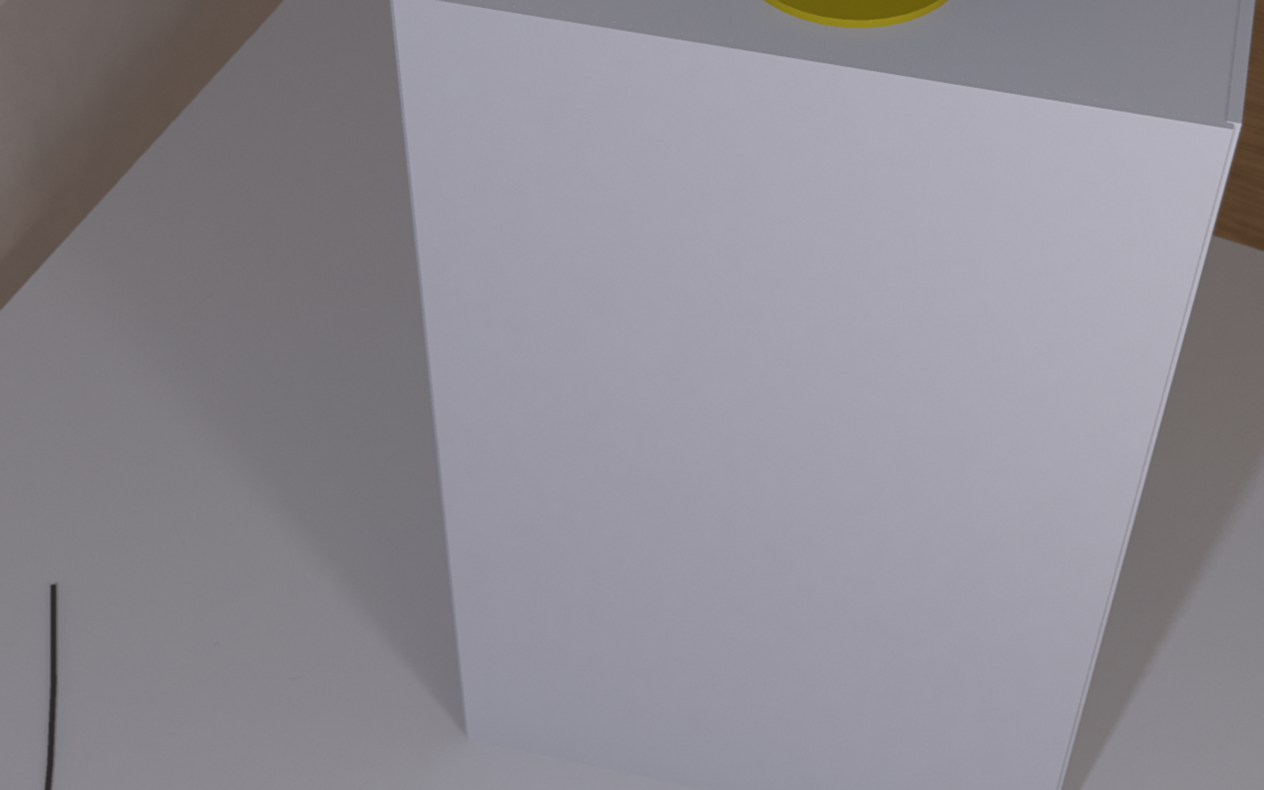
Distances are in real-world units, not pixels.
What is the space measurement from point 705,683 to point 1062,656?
197mm

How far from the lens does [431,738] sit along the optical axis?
1302mm

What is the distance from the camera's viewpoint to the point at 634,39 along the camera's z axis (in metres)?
0.879

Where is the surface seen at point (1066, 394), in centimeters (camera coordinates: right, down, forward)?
(18.6, 0.0, 96.7)

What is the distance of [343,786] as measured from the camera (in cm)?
128.1

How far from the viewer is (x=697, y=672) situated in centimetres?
119.4

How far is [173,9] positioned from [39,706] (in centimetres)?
60.9

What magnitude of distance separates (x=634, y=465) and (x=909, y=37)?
285 millimetres

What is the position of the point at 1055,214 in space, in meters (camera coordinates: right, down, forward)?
(0.167, -0.071, 0.893)

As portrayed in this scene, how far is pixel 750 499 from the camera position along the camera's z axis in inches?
42.27

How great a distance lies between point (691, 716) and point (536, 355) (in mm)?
282

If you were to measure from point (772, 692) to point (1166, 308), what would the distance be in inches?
14.31

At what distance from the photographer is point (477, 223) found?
0.979m

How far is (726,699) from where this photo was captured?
1206 mm

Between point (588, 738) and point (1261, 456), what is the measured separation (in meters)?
0.483

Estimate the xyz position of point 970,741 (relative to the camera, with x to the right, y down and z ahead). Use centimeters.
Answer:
(17.6, 18.0, 117.8)

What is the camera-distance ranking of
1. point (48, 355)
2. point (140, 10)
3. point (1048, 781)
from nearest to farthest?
point (1048, 781)
point (48, 355)
point (140, 10)

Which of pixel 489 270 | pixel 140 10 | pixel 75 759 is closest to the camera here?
pixel 489 270

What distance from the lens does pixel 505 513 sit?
1131mm

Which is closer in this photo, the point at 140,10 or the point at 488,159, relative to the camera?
the point at 488,159

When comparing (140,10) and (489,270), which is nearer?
(489,270)

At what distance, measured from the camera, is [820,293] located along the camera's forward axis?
95.9 cm
